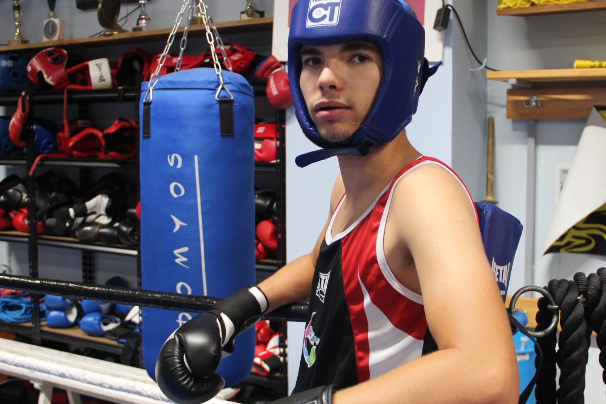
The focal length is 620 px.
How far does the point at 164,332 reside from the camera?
1725 mm

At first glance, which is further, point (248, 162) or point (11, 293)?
point (11, 293)

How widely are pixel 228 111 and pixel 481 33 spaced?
1.68m

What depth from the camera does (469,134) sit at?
2763 mm

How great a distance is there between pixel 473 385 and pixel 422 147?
2085mm

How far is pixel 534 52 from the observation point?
2.83m

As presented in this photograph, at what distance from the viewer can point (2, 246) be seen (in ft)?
16.0

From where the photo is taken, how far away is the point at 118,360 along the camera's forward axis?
13.2 ft

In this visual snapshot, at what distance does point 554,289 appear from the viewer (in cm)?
95

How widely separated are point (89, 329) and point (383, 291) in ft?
10.9

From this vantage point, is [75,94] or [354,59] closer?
[354,59]

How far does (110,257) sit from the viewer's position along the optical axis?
14.0 ft

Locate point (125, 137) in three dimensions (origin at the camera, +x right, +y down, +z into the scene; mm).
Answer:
(-1035, -375, 3656)

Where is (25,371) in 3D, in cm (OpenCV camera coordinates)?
(-146, 89, 334)

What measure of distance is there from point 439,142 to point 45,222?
2.66 m

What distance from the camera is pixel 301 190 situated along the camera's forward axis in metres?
3.00

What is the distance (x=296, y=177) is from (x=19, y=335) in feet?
8.77

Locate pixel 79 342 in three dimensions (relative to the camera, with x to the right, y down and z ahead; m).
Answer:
(-1.35, 0.85, 3.81)

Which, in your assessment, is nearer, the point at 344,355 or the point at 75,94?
the point at 344,355

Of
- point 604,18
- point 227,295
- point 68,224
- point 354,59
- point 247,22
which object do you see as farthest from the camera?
point 68,224

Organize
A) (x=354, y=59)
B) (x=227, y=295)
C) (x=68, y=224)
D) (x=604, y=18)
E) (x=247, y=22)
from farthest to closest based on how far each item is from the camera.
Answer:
(x=68, y=224)
(x=247, y=22)
(x=604, y=18)
(x=227, y=295)
(x=354, y=59)

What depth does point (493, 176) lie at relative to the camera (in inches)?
117

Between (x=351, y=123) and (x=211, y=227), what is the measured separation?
0.85m
